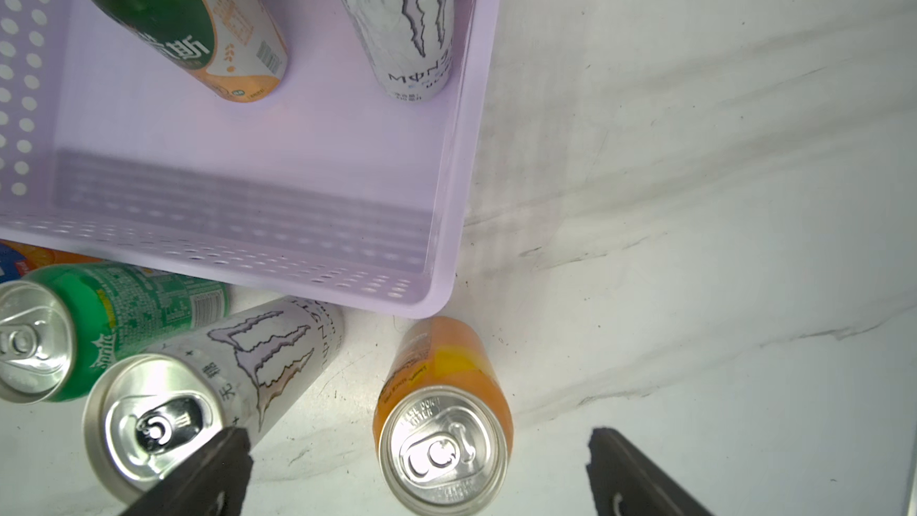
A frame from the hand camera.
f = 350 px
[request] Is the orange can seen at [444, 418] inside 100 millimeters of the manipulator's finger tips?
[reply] Yes
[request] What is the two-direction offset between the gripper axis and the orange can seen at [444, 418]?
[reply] Right: 0.4 inches, down: 1.5 inches
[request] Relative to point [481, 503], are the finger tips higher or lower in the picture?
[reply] Higher
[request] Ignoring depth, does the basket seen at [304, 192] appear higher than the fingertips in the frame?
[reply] Yes
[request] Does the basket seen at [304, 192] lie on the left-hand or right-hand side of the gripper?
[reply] Left
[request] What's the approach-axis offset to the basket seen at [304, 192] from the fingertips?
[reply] 7.6 inches
